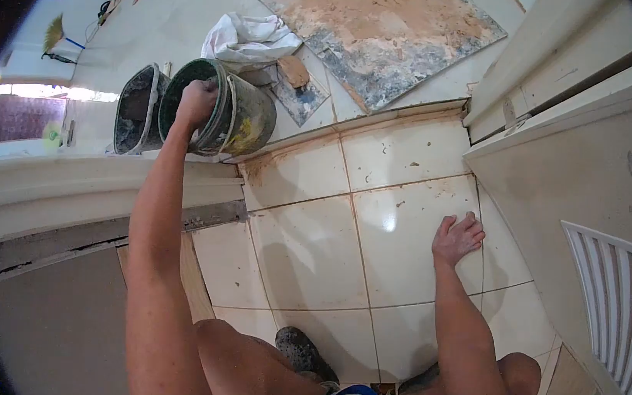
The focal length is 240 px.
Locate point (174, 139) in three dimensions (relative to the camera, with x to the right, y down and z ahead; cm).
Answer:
(-22.7, -9.6, 32.4)

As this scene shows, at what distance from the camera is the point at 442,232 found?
0.465 metres

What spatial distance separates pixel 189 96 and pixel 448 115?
0.530 m

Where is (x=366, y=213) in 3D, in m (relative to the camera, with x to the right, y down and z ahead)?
(0.118, 0.036, 0.549)

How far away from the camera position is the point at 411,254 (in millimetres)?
518

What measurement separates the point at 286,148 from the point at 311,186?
11.4 cm

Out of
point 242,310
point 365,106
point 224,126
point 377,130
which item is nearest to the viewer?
point 224,126

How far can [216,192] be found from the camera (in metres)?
0.609

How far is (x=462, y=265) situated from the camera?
0.474m

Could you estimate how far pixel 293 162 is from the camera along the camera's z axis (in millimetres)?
590

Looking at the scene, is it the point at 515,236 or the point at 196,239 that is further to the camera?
the point at 196,239

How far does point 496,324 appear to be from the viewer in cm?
41.7

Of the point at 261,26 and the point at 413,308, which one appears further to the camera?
the point at 413,308

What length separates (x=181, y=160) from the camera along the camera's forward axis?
0.326m

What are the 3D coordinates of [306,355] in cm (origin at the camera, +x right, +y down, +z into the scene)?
(-3.4, 45.4, 58.0)

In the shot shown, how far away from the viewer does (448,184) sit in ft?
1.566

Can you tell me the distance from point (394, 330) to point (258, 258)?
1.415 feet

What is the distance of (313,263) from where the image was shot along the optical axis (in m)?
0.599

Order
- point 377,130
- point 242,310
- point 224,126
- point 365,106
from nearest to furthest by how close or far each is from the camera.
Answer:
point 224,126
point 365,106
point 377,130
point 242,310

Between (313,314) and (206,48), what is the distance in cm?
71.8

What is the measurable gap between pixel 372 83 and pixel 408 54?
0.345 ft

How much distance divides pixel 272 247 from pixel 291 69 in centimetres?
45.4

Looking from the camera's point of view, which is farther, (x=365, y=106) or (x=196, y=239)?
(x=196, y=239)
